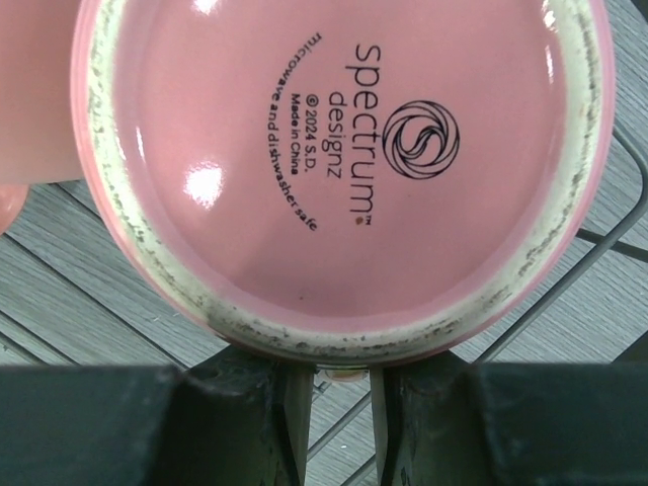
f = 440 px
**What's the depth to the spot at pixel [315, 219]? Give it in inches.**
Roughly 2.9 inches.

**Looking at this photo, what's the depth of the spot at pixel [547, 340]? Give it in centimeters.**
Roughly 22.5 centimeters.

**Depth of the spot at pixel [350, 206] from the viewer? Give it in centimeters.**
Roughly 7.2 centimeters.

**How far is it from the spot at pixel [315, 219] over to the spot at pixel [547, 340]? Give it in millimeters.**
Roughly 202 millimeters.

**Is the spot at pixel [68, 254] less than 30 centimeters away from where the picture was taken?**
Yes.

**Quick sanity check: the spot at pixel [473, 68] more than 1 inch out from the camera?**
Yes.

